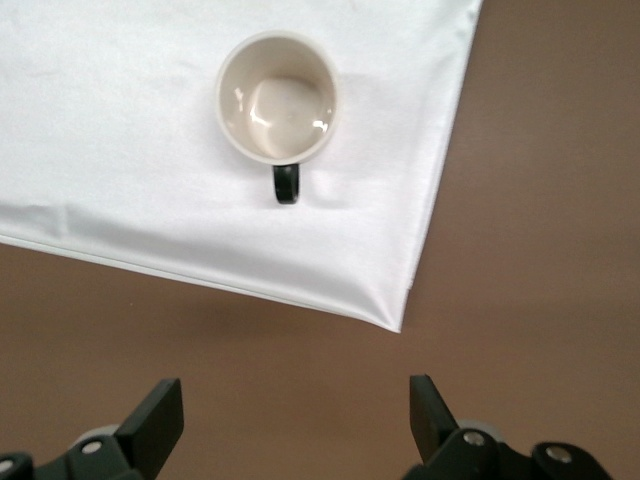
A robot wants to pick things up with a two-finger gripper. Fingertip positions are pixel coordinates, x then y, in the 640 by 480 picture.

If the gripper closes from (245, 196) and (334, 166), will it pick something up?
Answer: No

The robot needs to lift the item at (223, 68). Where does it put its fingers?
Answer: [[211, 77], [250, 101]]

